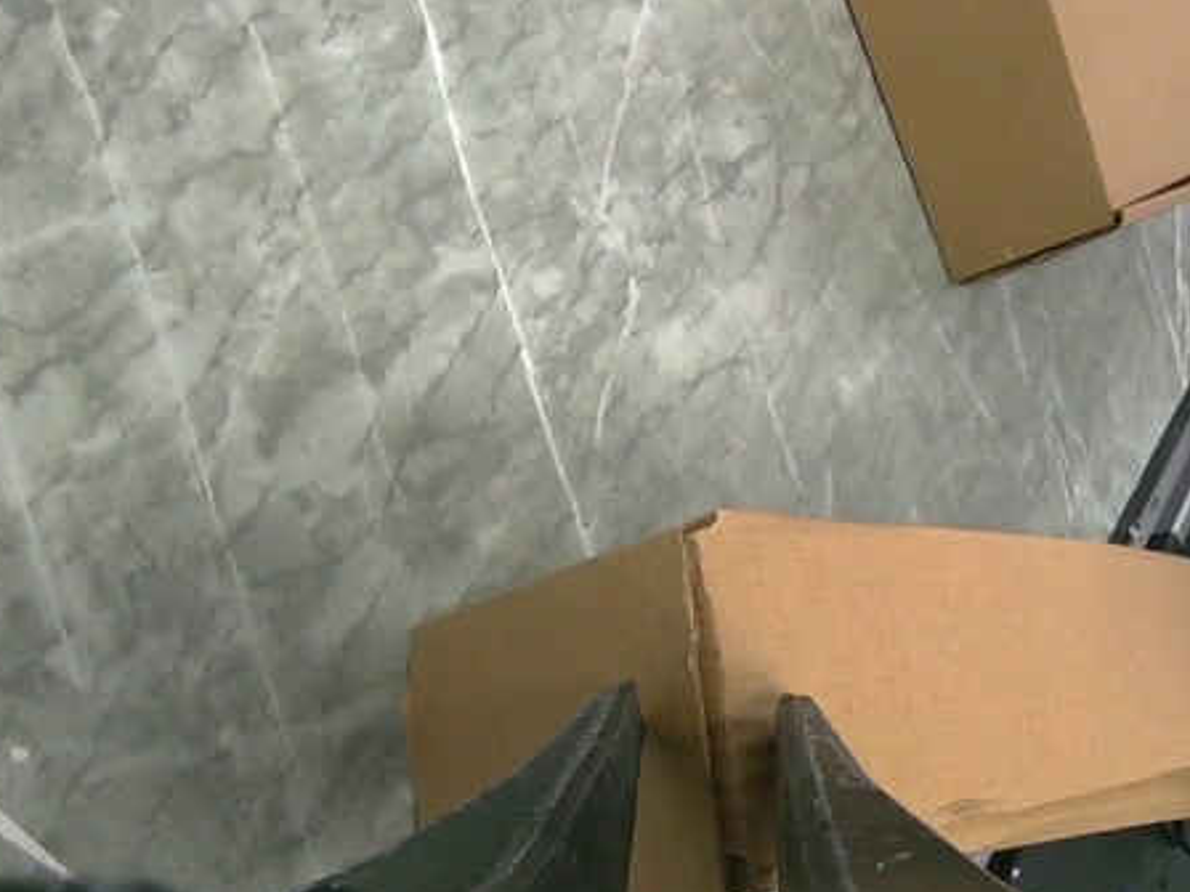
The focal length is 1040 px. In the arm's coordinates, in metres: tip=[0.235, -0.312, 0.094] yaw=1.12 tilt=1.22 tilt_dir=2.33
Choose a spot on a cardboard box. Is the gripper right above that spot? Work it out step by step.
Cardboard box: at (1074, 94)
Going straight down, the gripper lands at: (701, 716)
Gap right in the picture ≈ 0.160 m
Gap up in the picture ≈ 0.197 m
Picture right, in the arm's axes = (cos(yaw), sin(yaw)) = (cos(1.12), sin(1.12)) = (0.436, 0.900)
Picture up, in the arm's axes = (-sin(yaw), cos(yaw)) = (-0.900, 0.436)
Move = gap right * picture right + gap up * picture up = 0.160 * (0.436, 0.900) + 0.197 * (-0.900, 0.436) = (-0.108, 0.230) m
Target = tip + move = (0.235, -0.312) + (-0.108, 0.230) = (0.127, -0.082) m
Length of the move = sqrt((-0.108)^2 + 0.230^2) = 0.254 m
Lined up (within 0.02 m)? 0.254 >= 0.02, so no
